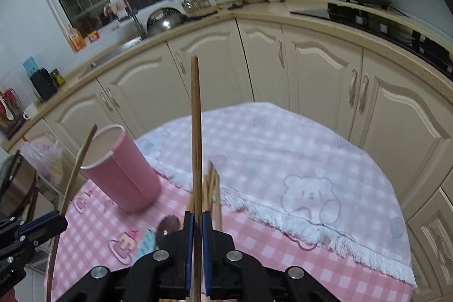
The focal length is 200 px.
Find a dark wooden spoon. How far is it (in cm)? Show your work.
Position in the image: (168, 225)
Edge pixels: (155, 242), (177, 216)
Apparent size = sqrt((177 - 155)**2 + (242 - 216)**2) = 34 px
Real size ~ 4.5 cm
Depth = focal length * real size / apparent size = 200 * 4.5 / 34 = 26.5 cm
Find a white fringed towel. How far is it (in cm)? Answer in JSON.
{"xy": [293, 175], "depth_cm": 24.0}
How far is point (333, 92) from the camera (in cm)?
58.0
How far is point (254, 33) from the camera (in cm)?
84.9
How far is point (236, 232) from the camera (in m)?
0.222
